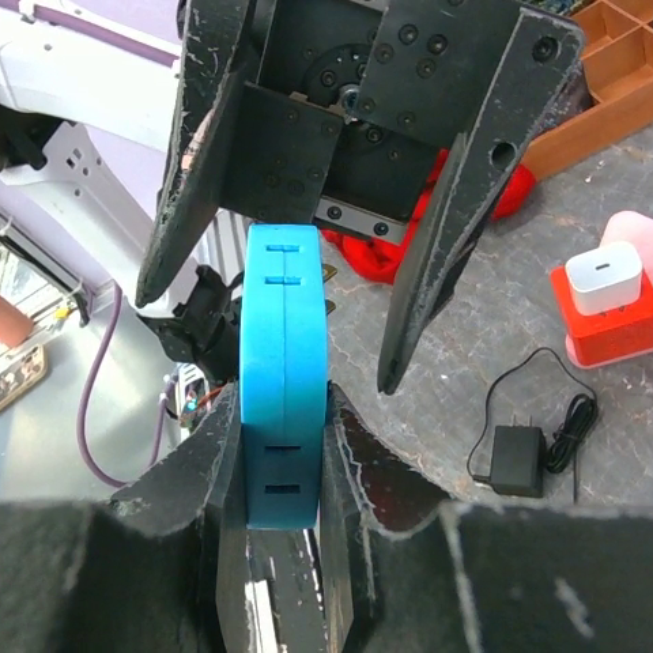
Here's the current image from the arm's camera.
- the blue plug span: 7 centimetres
